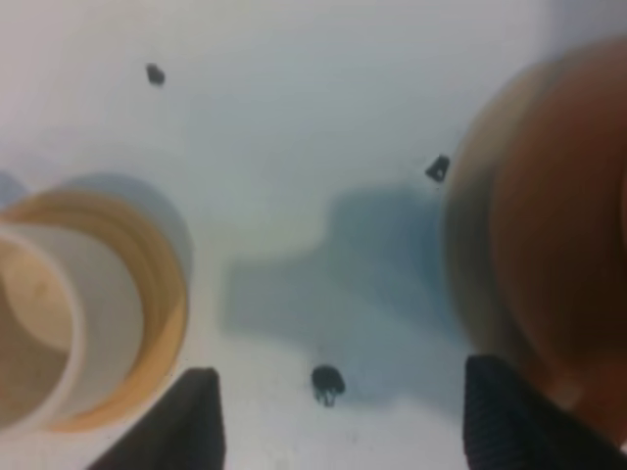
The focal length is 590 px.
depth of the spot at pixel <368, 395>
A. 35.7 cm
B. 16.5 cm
B.
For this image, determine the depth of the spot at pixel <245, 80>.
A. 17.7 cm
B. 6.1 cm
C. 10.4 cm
A.
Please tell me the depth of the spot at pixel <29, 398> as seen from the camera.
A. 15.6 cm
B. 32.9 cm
A.
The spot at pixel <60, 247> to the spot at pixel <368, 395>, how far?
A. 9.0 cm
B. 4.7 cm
A.
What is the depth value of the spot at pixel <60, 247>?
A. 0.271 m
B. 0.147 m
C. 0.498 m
B.
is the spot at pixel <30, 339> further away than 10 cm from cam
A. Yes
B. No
A.
